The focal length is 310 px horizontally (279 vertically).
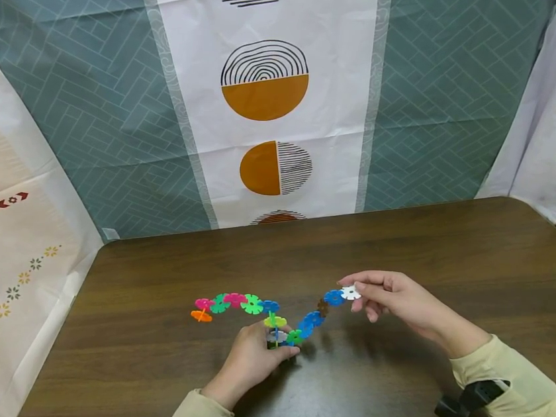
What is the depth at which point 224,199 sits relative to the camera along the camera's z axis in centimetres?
69.2

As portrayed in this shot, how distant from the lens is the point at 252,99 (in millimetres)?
564

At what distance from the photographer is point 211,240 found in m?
0.741

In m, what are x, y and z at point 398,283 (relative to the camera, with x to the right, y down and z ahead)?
(0.161, 0.112, 0.447)

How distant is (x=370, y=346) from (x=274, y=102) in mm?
485

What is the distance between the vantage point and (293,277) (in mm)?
640

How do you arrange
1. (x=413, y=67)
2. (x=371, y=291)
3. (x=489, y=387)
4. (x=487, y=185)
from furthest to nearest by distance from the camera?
1. (x=487, y=185)
2. (x=413, y=67)
3. (x=371, y=291)
4. (x=489, y=387)

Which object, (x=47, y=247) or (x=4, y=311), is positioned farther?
(x=47, y=247)

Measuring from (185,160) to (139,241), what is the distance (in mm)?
293

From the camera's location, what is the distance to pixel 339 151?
65.3cm

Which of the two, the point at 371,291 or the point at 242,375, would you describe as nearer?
the point at 242,375

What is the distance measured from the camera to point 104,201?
657 mm

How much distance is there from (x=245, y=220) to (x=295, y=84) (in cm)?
35.8

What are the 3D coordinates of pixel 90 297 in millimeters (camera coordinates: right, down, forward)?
(-398, 212, 624)

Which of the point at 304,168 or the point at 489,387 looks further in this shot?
the point at 304,168

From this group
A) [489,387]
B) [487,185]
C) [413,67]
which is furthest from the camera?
[487,185]

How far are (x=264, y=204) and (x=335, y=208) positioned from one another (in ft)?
0.559

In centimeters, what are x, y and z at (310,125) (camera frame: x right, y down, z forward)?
(6.1, -17.5, 60.7)

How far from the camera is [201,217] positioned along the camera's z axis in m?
0.736

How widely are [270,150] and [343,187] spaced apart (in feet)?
0.641

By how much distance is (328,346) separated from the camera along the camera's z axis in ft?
1.725

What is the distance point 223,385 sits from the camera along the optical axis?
0.398 meters

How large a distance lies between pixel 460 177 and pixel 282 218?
1.295ft
